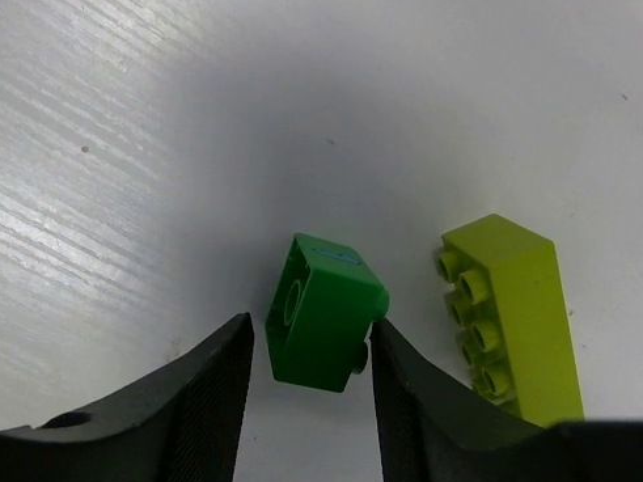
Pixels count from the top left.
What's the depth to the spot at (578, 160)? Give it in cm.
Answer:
The camera is 15.4 cm from the spot at (578, 160).
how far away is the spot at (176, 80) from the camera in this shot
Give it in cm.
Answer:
Around 13.0 cm.
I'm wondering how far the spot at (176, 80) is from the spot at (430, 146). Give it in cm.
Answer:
I'd say 7.0 cm.
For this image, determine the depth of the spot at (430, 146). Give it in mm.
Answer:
Looks like 146 mm.
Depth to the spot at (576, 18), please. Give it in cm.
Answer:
Maybe 14.2 cm.
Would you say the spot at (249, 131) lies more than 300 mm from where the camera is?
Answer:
No
